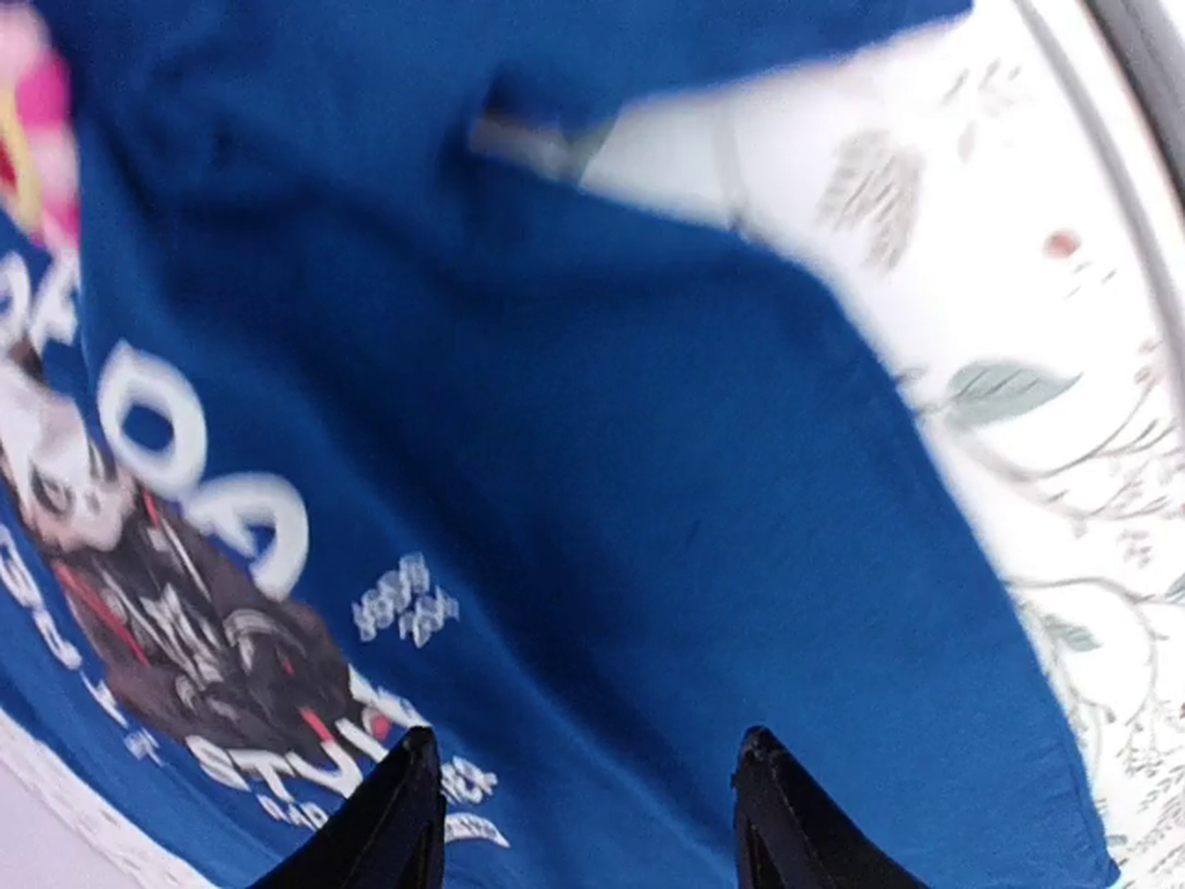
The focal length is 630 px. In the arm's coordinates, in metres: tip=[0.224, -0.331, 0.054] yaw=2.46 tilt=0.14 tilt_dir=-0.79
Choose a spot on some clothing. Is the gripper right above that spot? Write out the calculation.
Clothing: pixel (598, 495)
Spot straight below the gripper: (620, 580)
Error right in the image ≈ -0.005 m
Error up in the image ≈ 0.022 m
Image right, in the arm's axes = (cos(yaw), sin(yaw)) = (cos(2.46), sin(2.46)) = (-0.777, 0.630)
Image up, in the arm's axes = (-sin(yaw), cos(yaw)) = (-0.630, -0.777)
Move = error right * image right + error up * image up = -0.005 * (-0.777, 0.630) + 0.022 * (-0.630, -0.777) = (-0.010, -0.020) m
Goal = tip + move = (0.224, -0.331) + (-0.010, -0.020) = (0.214, -0.351) m
Length of the move = sqrt((-0.010)^2 + (-0.020)^2) = 0.022 m
Lined up (within 0.02 m)? 0.022 >= 0.02, so no
